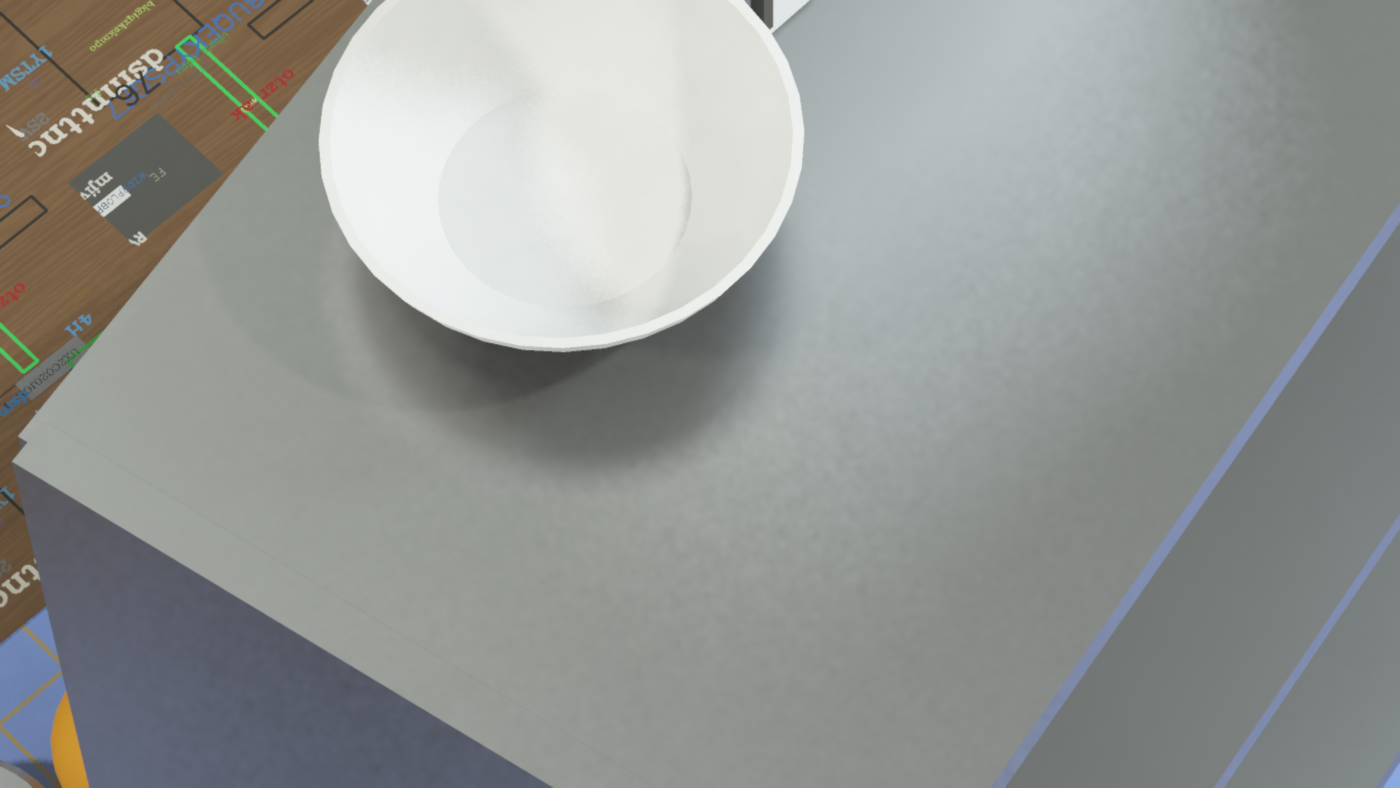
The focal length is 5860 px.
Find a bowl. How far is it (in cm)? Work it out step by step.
Pixel: (561, 161)
Endpoints: (322, 176), (798, 176)
Size in pixels = 798 - 322 = 476 px
Physical size ≈ 13.0 cm
Distance from the camera = focal length · physical size / size in pixels = 5860 · 13.0 / 476 = 160.0 cm
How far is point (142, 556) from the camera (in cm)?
160.0
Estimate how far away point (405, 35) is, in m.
1.636
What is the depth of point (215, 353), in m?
1.618
